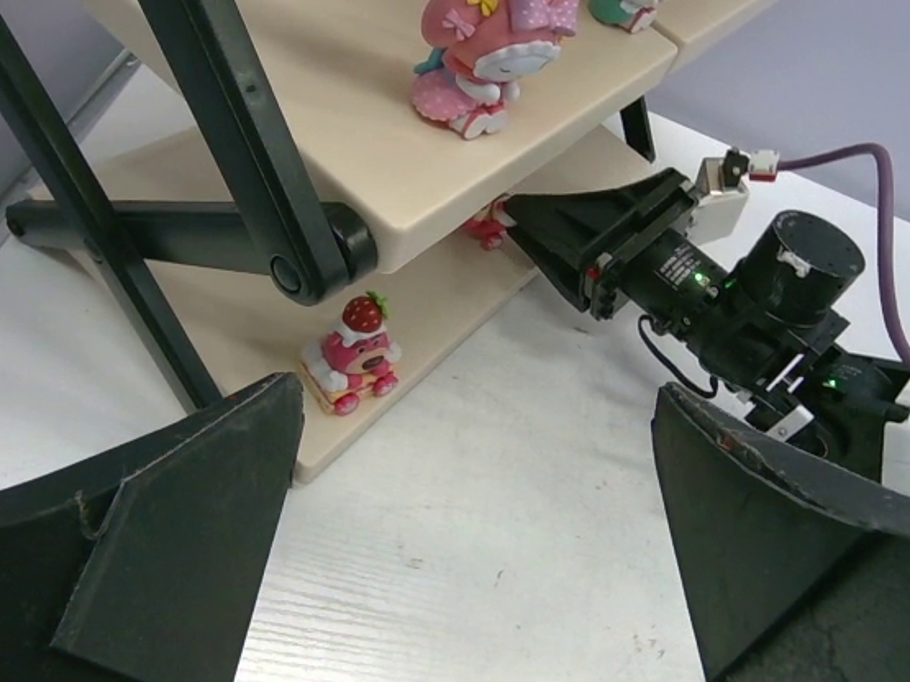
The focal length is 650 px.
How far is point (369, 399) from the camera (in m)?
0.39
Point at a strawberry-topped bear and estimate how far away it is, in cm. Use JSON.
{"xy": [348, 364], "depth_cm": 35.1}
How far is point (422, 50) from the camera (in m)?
0.24
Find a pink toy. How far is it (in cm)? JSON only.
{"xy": [494, 25], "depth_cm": 17.7}
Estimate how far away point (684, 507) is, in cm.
12.4
